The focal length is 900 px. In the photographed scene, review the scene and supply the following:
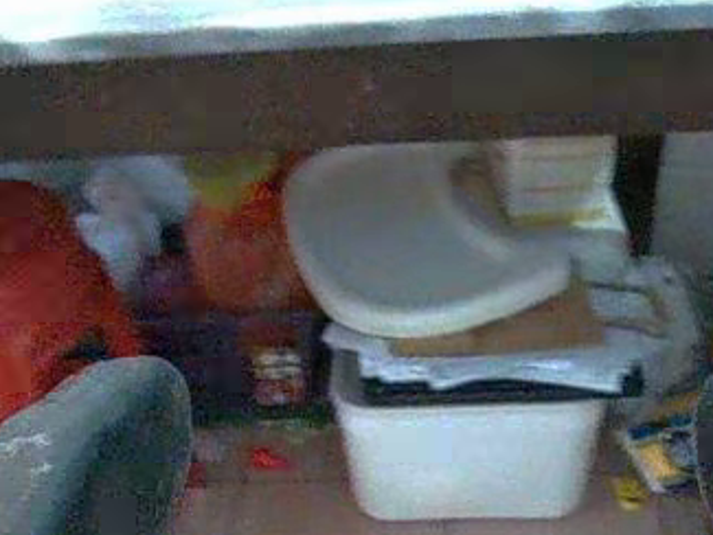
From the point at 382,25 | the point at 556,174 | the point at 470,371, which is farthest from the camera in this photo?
the point at 556,174

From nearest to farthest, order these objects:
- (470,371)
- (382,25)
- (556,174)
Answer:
(382,25) < (470,371) < (556,174)

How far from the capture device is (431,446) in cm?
101.4

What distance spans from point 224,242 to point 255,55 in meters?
0.621

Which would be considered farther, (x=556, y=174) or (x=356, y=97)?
(x=556, y=174)

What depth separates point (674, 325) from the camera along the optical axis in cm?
108.4

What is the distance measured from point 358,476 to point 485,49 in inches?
25.65

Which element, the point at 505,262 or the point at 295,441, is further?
the point at 295,441

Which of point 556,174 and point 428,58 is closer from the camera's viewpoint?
point 428,58

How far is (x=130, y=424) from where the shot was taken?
83 millimetres

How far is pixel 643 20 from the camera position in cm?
52.8

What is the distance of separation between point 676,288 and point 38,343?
2.550ft

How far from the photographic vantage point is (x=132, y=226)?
3.944 feet

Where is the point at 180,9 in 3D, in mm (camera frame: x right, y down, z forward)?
(-108, -159, 579)

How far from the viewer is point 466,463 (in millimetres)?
1031

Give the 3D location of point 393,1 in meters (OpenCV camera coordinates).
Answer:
(0.023, -0.161, 0.562)

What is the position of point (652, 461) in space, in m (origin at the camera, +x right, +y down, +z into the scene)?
(0.364, 0.238, 1.069)

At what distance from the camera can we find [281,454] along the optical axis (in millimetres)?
1218

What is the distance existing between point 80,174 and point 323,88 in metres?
0.701

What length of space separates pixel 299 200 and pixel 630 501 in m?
0.572

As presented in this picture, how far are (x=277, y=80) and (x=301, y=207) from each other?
1.993 ft

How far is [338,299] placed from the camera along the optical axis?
3.377ft

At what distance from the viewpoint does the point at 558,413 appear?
97.4 cm
